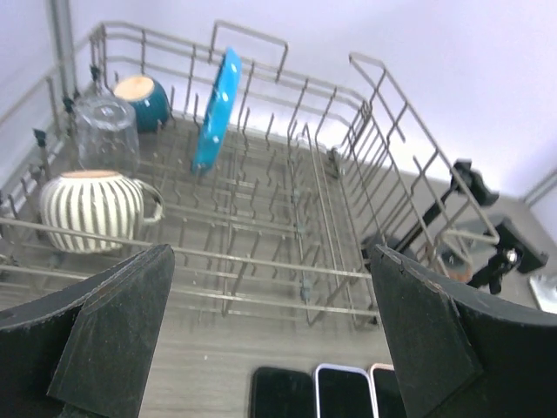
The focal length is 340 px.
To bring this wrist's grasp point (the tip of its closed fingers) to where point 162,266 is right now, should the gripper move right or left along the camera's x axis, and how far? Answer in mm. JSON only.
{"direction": "left", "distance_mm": 43}

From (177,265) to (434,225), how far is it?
53.3cm

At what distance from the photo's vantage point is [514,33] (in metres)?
0.65

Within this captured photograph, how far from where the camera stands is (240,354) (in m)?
0.41

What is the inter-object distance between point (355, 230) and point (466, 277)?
0.738ft

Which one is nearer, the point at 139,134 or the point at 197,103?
the point at 139,134

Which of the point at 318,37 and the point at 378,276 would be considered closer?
the point at 378,276

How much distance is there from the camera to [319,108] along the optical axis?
74.9 centimetres

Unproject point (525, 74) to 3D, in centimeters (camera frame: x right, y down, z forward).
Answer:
(51.8, -28.7, 71.1)

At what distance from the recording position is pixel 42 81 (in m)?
0.40

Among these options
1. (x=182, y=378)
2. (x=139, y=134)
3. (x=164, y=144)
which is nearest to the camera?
(x=182, y=378)

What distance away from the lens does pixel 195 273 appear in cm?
46.1

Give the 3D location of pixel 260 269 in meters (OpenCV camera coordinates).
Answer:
(-0.027, 0.086, 0.502)

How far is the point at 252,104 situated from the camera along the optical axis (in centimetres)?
72.5

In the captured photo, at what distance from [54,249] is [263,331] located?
0.27 m

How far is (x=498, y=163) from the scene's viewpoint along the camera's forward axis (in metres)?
0.88

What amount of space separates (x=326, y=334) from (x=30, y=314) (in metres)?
0.44

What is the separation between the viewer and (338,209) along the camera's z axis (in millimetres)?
657

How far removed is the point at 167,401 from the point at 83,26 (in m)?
0.64

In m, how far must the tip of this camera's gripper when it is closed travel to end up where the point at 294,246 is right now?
0.41

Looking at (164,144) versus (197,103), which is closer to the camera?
(164,144)

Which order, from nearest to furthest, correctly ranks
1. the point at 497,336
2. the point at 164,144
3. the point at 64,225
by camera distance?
the point at 497,336, the point at 64,225, the point at 164,144

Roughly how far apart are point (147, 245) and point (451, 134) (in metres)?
0.77

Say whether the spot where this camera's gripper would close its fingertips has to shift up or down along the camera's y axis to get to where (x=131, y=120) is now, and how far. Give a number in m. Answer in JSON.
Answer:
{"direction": "up", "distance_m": 0.140}

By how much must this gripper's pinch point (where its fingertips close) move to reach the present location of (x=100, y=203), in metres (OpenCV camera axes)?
(-0.174, -0.026, 0.188)

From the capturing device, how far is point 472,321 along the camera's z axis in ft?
0.24

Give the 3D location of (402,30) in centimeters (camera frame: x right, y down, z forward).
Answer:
(23.2, -34.0, 63.7)
